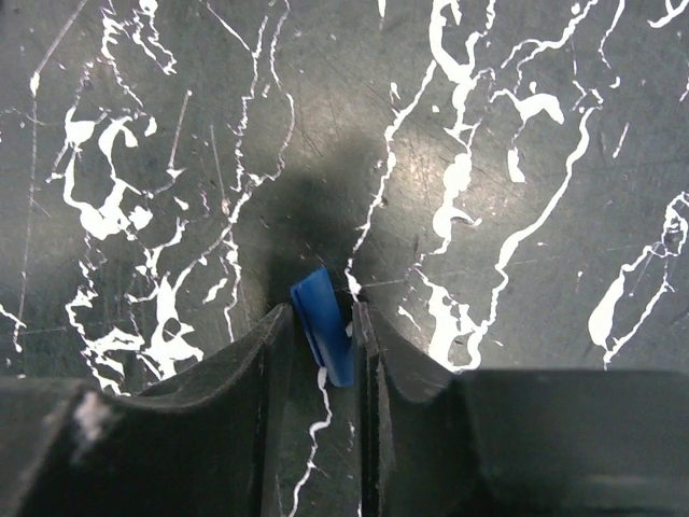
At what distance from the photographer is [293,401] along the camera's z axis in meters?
0.160

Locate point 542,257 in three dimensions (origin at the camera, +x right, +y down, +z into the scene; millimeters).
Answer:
(69, -2, 149)

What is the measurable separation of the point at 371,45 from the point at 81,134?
10.0 centimetres

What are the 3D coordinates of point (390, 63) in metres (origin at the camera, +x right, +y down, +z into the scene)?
(0.014, -0.064, 0.136)

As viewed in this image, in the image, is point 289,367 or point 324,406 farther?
point 324,406

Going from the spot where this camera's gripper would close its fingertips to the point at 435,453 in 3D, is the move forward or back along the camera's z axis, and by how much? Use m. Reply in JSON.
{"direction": "back", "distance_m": 0.104}

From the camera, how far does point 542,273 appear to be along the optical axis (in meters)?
0.150

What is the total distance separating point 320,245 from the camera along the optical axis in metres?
0.148

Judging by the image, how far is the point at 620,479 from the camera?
0.030 metres

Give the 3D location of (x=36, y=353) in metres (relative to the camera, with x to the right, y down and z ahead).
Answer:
(-0.115, 0.034, 0.156)

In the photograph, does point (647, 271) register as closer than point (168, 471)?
No

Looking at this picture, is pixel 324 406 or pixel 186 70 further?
pixel 324 406

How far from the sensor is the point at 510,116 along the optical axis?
0.139 meters

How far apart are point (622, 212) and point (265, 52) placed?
13.2 centimetres

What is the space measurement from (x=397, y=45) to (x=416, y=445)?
124 mm

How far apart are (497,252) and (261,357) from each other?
0.307 ft

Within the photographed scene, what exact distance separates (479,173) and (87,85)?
0.133m

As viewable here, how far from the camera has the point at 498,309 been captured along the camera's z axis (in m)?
0.152

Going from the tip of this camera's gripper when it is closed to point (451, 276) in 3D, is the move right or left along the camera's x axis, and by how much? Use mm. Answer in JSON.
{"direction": "right", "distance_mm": 46}

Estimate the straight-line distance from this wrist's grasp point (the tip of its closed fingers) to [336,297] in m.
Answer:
0.007

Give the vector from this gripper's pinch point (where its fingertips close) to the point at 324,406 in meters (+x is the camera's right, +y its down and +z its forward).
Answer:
(0.000, 0.038, 0.011)

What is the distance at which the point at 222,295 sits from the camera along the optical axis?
5.95 inches

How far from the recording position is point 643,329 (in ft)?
0.505

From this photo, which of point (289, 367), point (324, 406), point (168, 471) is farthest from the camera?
point (324, 406)

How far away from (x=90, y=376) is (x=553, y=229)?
17.7 centimetres

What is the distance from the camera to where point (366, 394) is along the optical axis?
89 millimetres

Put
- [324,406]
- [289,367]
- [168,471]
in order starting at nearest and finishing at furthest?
[168,471], [289,367], [324,406]
